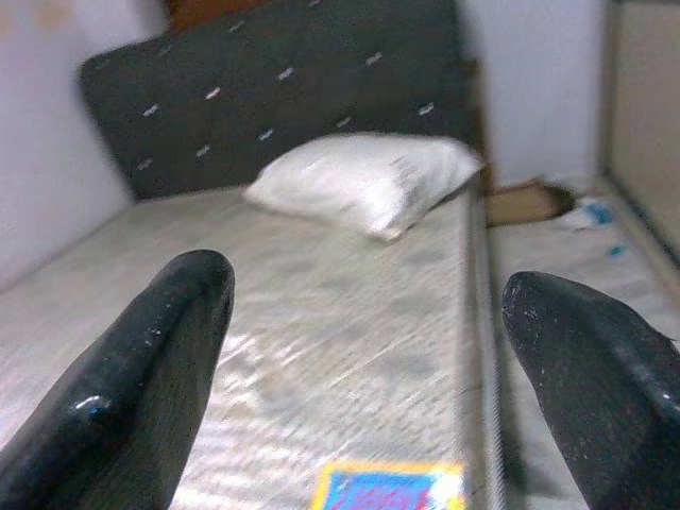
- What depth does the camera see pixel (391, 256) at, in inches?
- Maybe 35.5 inches.
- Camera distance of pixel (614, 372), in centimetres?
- Roughly 6.5 centimetres.
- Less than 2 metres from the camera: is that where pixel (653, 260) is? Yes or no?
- Yes.
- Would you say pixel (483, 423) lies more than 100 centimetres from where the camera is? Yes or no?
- No.
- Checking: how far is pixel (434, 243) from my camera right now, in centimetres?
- I'd say 89.8 centimetres.
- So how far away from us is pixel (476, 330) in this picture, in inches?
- Estimated at 28.3 inches.
